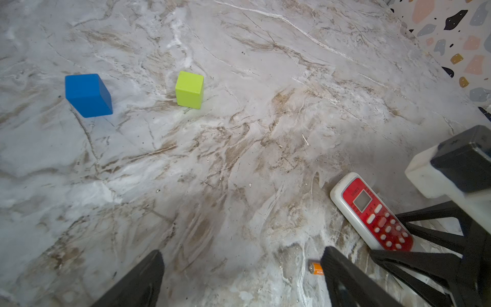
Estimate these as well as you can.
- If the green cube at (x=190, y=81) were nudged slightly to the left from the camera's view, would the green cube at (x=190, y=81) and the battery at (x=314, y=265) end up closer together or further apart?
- Further apart
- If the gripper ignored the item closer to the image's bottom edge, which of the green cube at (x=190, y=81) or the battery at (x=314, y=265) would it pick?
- The green cube
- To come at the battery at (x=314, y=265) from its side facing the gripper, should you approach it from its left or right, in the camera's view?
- Left
